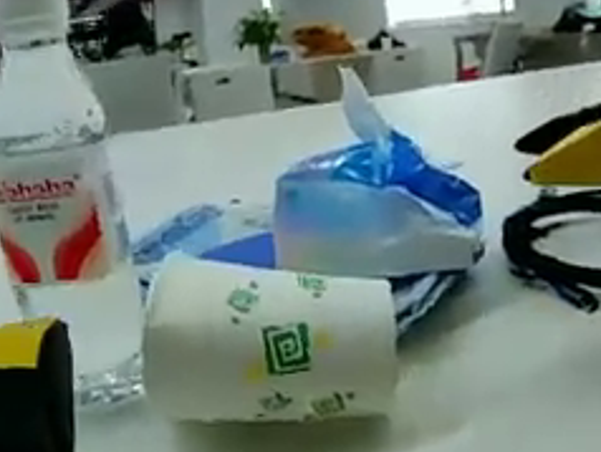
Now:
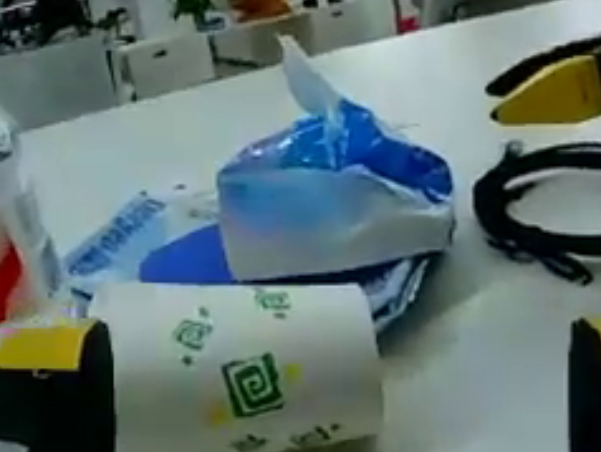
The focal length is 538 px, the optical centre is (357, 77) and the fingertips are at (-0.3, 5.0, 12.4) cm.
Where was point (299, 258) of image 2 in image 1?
[338, 263]
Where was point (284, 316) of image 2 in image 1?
[320, 296]
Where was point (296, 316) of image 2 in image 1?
[331, 297]
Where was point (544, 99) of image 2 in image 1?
[581, 160]
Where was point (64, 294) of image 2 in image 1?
[129, 265]
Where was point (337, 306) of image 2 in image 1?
[366, 295]
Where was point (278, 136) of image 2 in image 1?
[331, 155]
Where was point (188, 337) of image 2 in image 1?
[238, 302]
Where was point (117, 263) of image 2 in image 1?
[170, 257]
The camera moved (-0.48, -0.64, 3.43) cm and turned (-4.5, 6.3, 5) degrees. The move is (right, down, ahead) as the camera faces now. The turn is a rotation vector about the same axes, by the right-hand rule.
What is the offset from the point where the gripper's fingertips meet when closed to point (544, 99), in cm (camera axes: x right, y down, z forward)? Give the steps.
In image 1: (581, 160)
Lens distortion: too large to triangulate
Depth ≈ 25.2 cm
Right of the camera ≈ 9.2 cm
Down from the camera ≈ 1.1 cm
From the fingertips = (right, down, depth) - fingertips = (9.2, 1.1, 25.2) - (-0.3, 5.0, 12.4) = (9.5, -3.9, 12.8) cm
Between the fingers? no
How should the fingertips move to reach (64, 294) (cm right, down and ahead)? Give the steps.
In image 1: (129, 265)
Lens distortion: too large to triangulate
Depth ≈ 16.1 cm
Right of the camera ≈ -10.5 cm
Down from the camera ≈ 7.8 cm
From the fingertips = (right, down, depth) - fingertips = (-10.5, 7.8, 16.1) - (-0.3, 5.0, 12.4) = (-10.2, 2.8, 3.7) cm
Between the fingers? no
